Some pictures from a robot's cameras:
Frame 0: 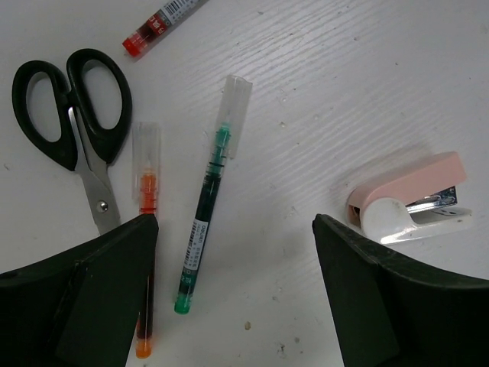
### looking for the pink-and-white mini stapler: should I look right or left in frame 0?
right

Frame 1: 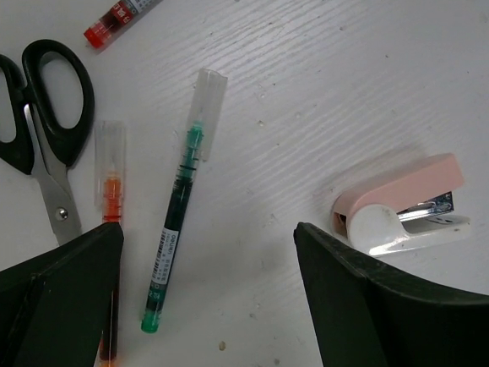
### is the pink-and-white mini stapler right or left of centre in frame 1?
right

